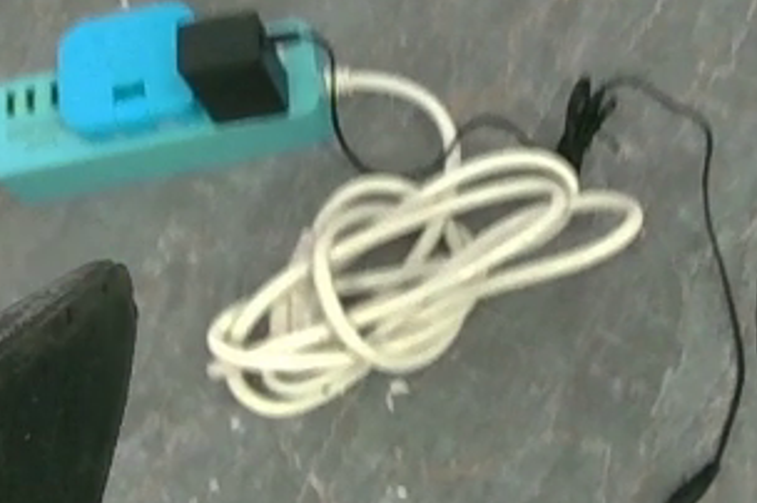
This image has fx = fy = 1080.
the black plug measured width - 38mm.
the blue adapter depth - 475mm.
the teal socket strip depth estimate - 485mm.
the teal socket strip @ (36,135) → the black plug @ (235,65) length - 116mm.
